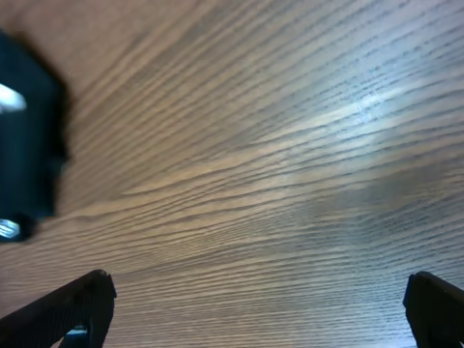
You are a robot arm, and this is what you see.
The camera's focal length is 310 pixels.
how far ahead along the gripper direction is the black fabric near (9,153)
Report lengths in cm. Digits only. 20.1
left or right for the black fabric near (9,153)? left
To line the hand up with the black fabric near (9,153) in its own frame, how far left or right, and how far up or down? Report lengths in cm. left 23.8, down 3.4
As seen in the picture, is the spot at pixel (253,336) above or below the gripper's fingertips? below
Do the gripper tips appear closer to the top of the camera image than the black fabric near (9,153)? no
